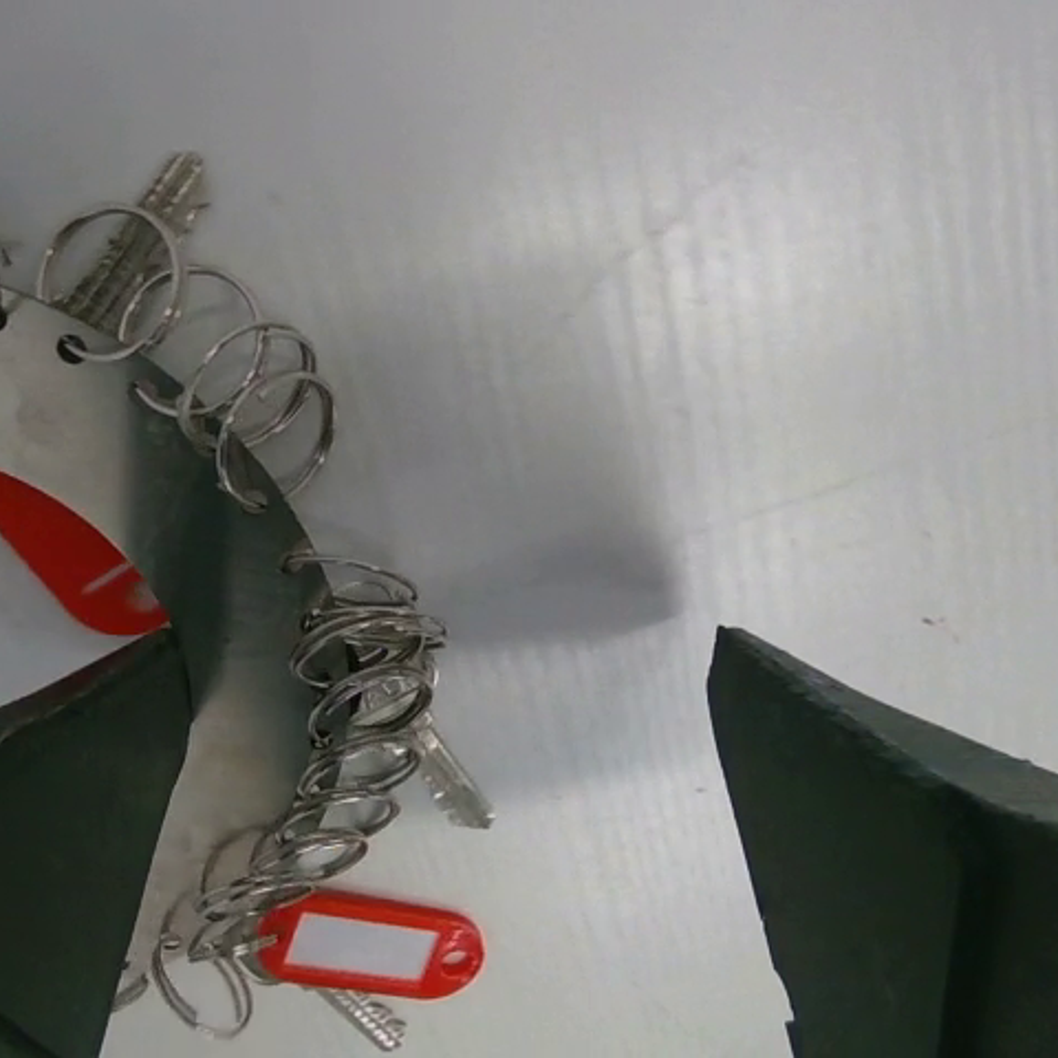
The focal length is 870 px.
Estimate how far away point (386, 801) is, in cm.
16.5
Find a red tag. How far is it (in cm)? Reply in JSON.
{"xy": [82, 567], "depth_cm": 14.0}
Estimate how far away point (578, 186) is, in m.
0.129
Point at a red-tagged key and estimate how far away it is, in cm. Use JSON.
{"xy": [351, 942], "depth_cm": 17.8}
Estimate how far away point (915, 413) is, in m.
0.149
